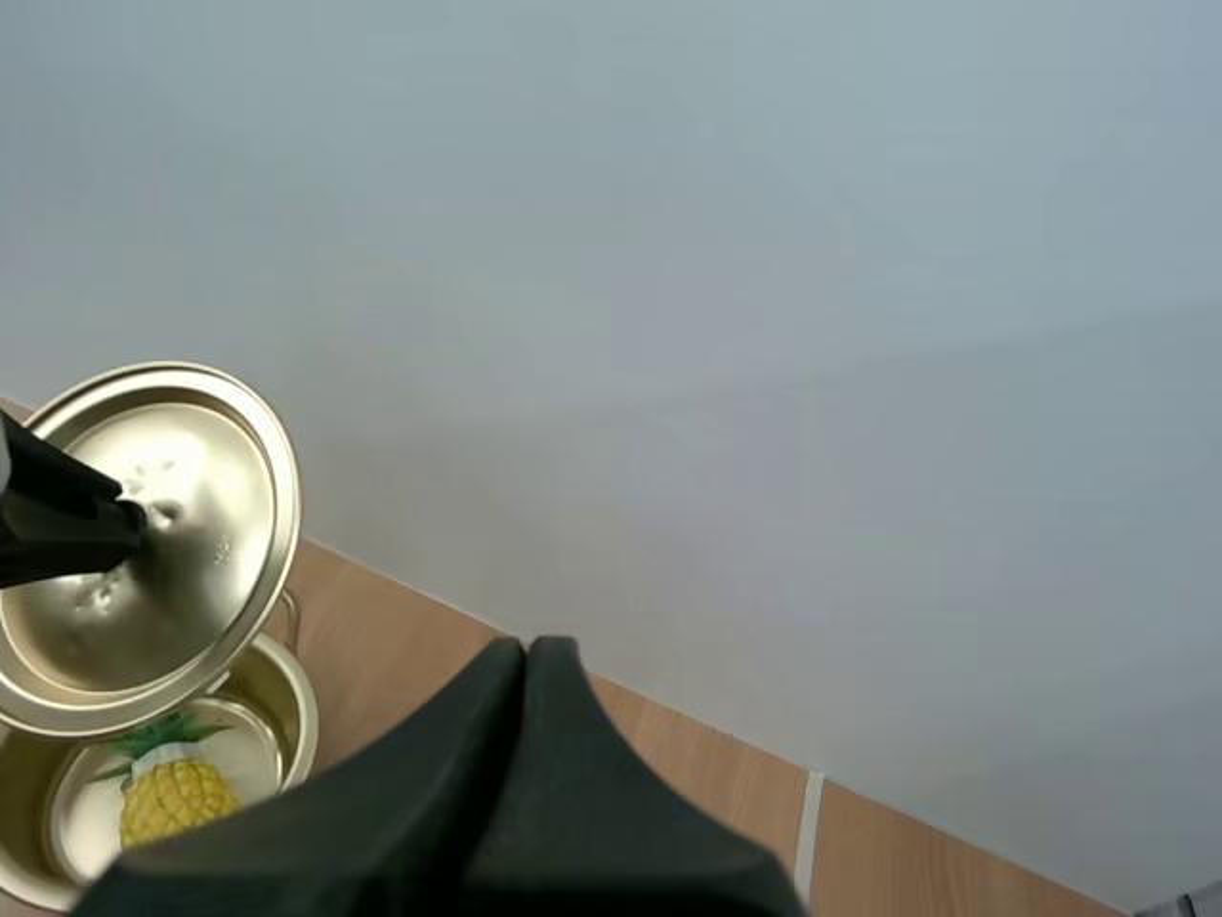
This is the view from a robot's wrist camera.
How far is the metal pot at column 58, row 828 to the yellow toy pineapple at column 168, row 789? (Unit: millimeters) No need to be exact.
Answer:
66
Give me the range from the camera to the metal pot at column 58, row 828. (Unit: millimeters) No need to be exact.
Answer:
390
